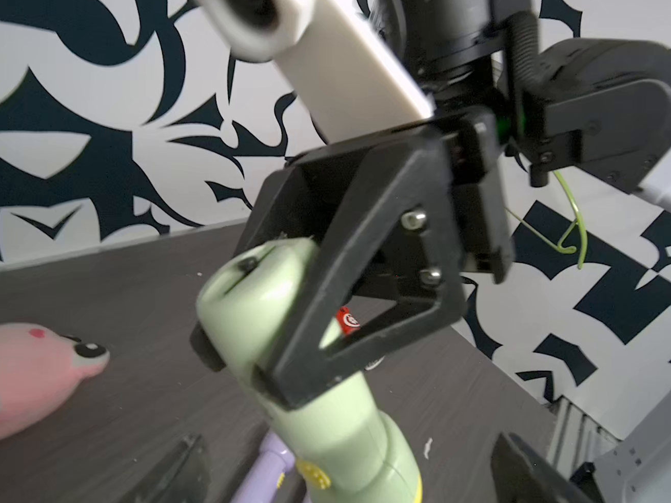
Which is the closer of the two, the pink striped plush at x=3, y=369 or the green flashlight at x=338, y=445? Tell me briefly.
That would be the green flashlight.
What's the depth of the spot at x=185, y=409 in this frame? Round it. Tell me briefly.
About 17 inches.
Find the depth of the spot at x=107, y=406. Round it. Tell me briefly.
I'd estimate 16 inches.
When you look at this picture and think about how far things are from the camera, which would you say is nearer, the spot at x=629, y=105 or the spot at x=223, y=300? Tell me briefly.
The spot at x=223, y=300 is in front.
